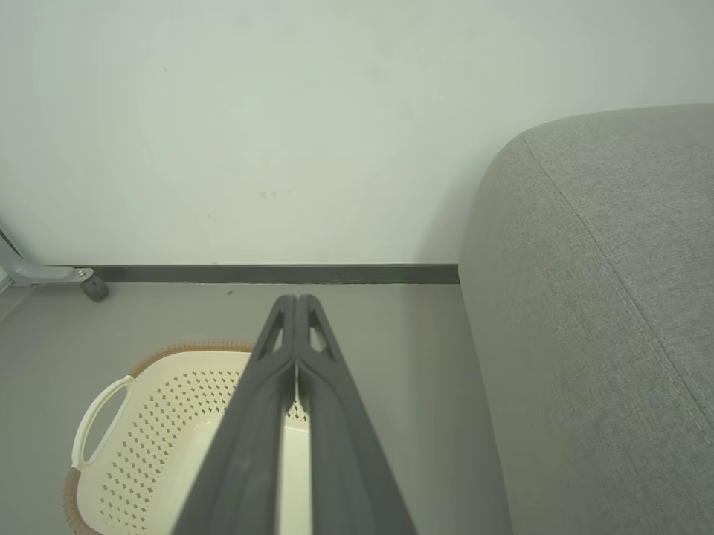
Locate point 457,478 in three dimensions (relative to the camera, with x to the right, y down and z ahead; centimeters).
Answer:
(12.6, 26.5, 45.6)

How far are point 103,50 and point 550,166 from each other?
60.1cm

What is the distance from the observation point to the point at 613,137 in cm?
36.2

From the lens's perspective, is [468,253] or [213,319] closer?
[468,253]

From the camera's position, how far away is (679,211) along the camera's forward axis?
0.267 metres

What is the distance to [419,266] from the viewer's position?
0.696 meters

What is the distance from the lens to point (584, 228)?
298mm

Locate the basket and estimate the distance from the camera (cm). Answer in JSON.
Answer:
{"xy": [148, 438], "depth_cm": 43.7}

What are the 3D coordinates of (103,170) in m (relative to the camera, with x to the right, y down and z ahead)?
(-0.459, -0.179, 0.629)

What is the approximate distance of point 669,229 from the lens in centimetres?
25.9

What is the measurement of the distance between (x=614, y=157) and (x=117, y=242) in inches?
32.64

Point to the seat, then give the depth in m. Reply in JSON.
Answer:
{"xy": [617, 298], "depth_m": 0.246}

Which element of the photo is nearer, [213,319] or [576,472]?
[576,472]

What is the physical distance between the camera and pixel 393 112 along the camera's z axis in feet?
1.738

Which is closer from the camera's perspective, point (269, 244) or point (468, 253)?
point (468, 253)

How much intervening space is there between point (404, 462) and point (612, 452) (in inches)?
12.54

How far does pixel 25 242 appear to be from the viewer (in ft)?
2.498

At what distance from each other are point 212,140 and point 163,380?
0.376 meters

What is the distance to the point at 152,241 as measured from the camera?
2.381 feet
